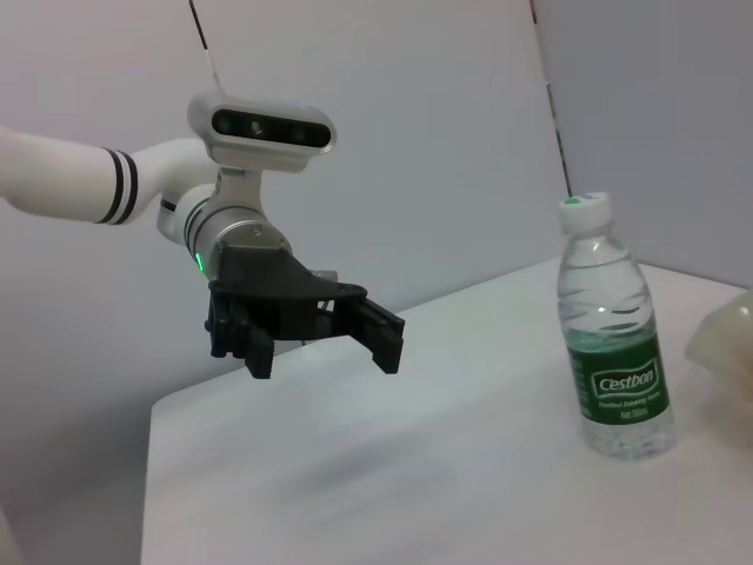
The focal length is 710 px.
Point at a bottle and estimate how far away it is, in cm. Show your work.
Pixel: (607, 323)
Endpoints: (583, 197), (635, 459)
Size in pixels = √((635 - 583)² + (459 - 197)²) = 267 px
True size ≈ 18.0 cm
Distance = focal length · true size / size in pixels = 710 · 18.0 / 267 = 47.9 cm
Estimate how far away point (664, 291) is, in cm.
76.2
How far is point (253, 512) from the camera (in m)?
0.550
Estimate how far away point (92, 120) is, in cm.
78.4
